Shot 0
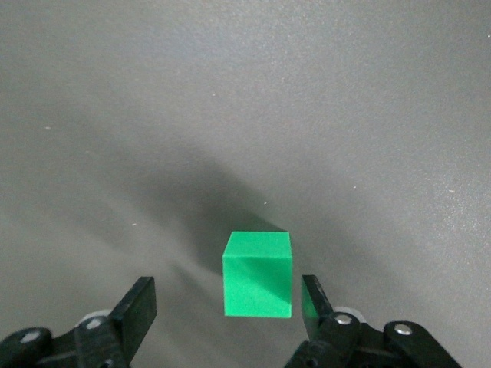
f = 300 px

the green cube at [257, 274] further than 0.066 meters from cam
yes
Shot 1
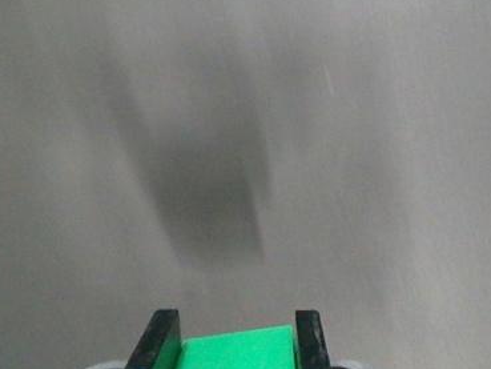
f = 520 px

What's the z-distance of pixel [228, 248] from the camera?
0.214 meters
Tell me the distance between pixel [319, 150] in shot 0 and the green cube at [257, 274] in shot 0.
0.076 meters
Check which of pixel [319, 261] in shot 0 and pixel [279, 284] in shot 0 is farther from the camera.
pixel [319, 261] in shot 0
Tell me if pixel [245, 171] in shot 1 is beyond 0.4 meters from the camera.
no
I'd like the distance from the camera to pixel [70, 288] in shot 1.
0.228 meters
